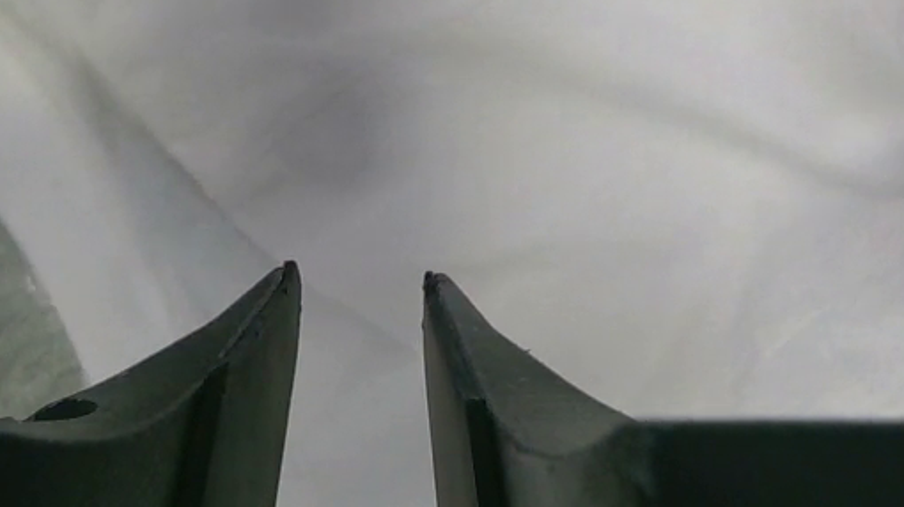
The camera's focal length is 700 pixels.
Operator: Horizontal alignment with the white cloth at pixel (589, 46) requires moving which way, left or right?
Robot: right
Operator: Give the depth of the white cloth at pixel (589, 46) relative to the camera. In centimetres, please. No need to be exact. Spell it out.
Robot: twenty centimetres
